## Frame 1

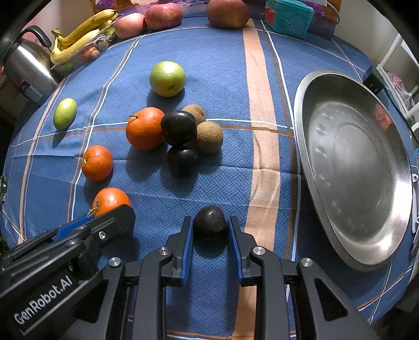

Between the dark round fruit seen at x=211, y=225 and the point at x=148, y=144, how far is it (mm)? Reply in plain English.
That's roughly 82 millimetres.
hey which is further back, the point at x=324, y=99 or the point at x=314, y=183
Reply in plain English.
That would be the point at x=324, y=99.
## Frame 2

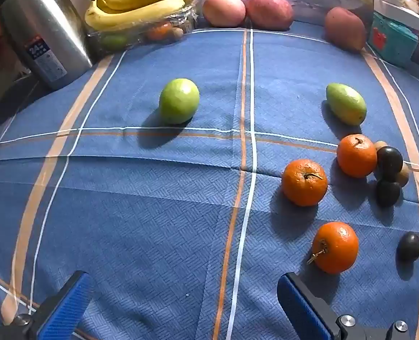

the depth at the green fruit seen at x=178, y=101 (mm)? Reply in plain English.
Somewhere near 199 millimetres.
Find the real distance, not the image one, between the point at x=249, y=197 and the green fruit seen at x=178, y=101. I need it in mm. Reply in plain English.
It's about 107 millimetres.
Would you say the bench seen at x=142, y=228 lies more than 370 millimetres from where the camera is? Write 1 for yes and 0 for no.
0
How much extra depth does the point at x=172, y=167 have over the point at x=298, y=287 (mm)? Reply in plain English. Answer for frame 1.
Approximately 73 millimetres.
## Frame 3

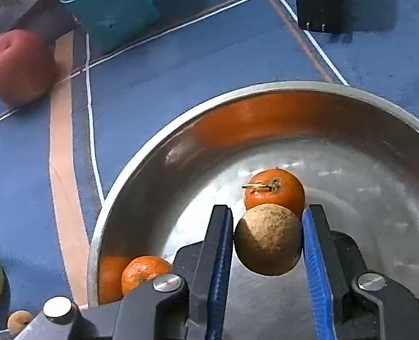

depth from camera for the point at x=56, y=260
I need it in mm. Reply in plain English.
Around 253 millimetres.
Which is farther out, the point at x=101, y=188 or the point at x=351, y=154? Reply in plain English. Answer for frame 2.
Farther: the point at x=101, y=188
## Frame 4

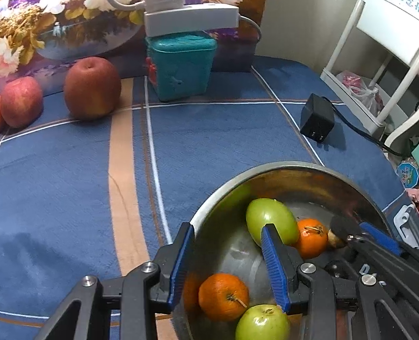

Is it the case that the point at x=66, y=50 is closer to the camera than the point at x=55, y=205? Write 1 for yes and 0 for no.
0
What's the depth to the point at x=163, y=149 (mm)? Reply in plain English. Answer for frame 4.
Roughly 214 millimetres.
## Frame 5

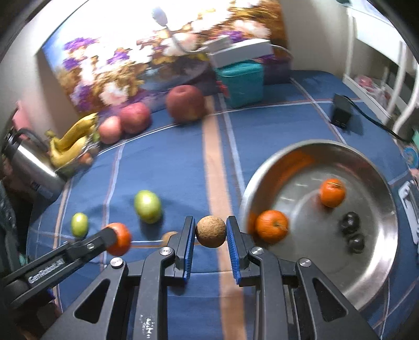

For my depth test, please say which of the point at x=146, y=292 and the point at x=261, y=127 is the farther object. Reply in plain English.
Probably the point at x=261, y=127.
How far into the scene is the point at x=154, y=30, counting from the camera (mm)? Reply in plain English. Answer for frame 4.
About 196 millimetres.
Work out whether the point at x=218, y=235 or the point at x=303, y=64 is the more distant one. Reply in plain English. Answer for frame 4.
The point at x=303, y=64 is more distant.
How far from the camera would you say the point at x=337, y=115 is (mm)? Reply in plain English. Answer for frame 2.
Approximately 200 millimetres.
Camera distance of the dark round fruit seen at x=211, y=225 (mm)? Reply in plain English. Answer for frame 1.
Approximately 108 millimetres.
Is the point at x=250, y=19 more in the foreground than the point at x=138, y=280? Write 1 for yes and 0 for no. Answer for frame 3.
0
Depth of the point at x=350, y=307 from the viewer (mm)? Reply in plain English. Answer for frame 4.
I'd estimate 57 millimetres.
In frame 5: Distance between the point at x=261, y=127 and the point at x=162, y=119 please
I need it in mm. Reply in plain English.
Just about 220 millimetres.
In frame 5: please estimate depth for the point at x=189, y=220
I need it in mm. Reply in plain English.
Roughly 114 millimetres from the viewpoint.
